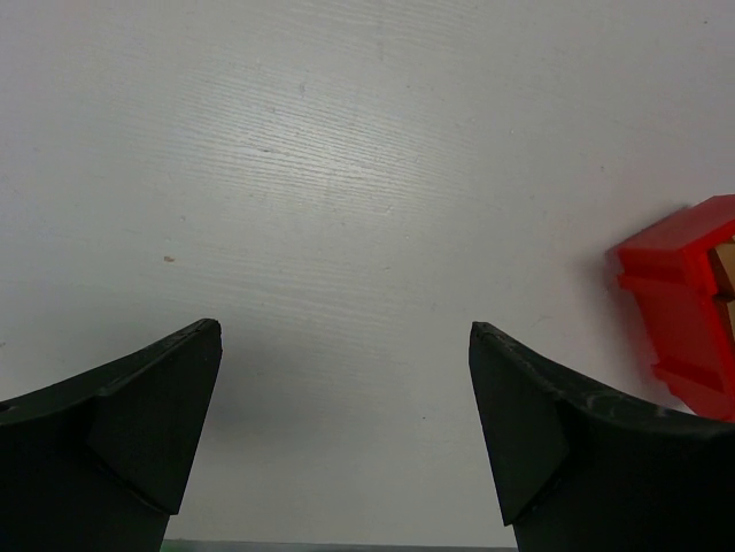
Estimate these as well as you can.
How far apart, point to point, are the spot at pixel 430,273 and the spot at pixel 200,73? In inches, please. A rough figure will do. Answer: Just about 9in.
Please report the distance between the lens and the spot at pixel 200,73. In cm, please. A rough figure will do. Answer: Roughly 30cm.
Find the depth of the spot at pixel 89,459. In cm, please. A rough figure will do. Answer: The spot at pixel 89,459 sits about 8cm away.
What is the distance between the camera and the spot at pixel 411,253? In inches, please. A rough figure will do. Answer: 14in.
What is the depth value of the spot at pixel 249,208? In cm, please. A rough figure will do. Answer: 32cm, roughly.
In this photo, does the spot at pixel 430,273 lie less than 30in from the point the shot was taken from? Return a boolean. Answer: true
